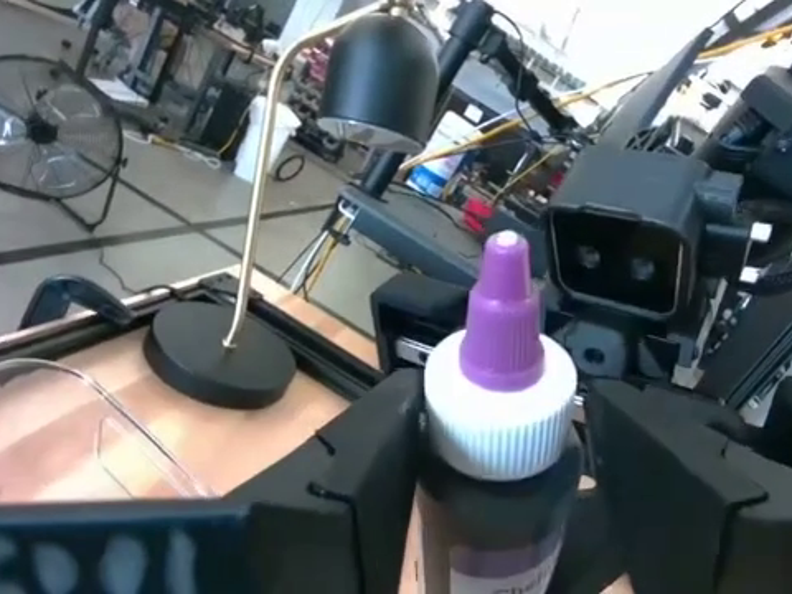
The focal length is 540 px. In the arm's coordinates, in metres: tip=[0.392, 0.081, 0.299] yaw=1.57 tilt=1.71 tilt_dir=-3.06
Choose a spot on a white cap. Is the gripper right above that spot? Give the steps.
White cap: pixel (502, 405)
Where the gripper would land: below the image
Offset right in the image ≈ -0.005 m
Offset up in the image ≈ -0.014 m (as if seen from straight overhead; perspective puts the point's pixel above the landing spot)
Image right, in the arm's axes = (cos(yaw), sin(yaw)) = (cos(1.57), sin(1.57)) = (0.001, 1.000)
Image up, in the arm's axes = (-sin(yaw), cos(yaw)) = (-1.000, 0.001)
Move = offset right × image right + offset up × image up = -0.005 × (0.001, 1.000) + (-0.014) × (-1.000, 0.001) = (0.014, -0.005) m
New position = tip + move = (0.392, 0.081) + (0.014, -0.005) = (0.406, 0.076) m
Distance to move = √(0.014² + (-0.005)²) = 0.015 m
Lined up (within 0.02 m)? 0.015 < 0.02, so yes
